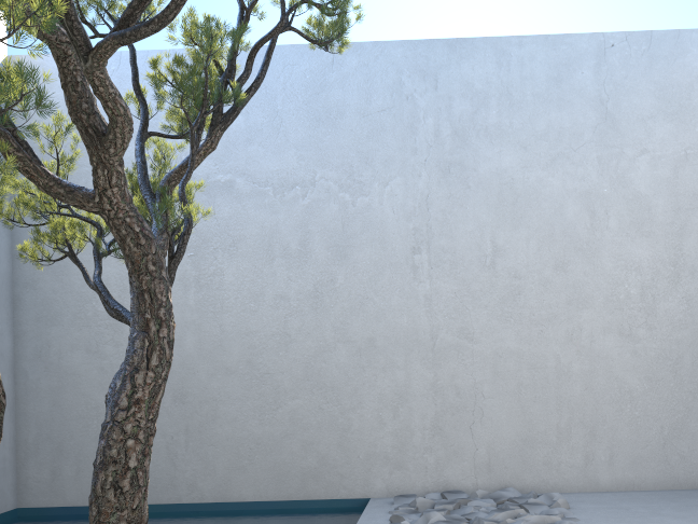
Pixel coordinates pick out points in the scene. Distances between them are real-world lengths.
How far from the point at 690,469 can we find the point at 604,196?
1706mm

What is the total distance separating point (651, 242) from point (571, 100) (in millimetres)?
974

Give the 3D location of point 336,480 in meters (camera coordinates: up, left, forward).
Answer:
(-1.31, 0.08, 5.65)

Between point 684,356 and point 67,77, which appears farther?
point 684,356

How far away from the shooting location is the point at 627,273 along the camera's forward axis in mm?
5606

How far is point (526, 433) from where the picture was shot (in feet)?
18.3

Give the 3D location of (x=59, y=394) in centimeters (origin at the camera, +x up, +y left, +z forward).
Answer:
(-80, 175, 588)

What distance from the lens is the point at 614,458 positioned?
216 inches

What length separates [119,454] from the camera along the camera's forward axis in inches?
107

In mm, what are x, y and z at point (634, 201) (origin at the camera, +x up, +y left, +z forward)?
(367, -1711, 5645)

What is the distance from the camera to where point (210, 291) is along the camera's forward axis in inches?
230

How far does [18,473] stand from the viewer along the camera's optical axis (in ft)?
19.2

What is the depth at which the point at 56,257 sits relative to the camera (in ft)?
19.6

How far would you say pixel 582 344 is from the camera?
5.59 metres

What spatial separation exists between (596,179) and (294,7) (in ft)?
8.92

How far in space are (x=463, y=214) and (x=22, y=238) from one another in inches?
106

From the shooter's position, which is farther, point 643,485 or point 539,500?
point 643,485

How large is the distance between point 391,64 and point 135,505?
12.4ft

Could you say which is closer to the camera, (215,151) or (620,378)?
(620,378)

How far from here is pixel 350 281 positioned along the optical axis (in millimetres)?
5769

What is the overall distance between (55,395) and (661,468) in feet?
12.1

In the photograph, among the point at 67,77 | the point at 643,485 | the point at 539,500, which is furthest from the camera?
the point at 643,485

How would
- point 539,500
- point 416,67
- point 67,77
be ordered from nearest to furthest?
point 67,77 → point 539,500 → point 416,67
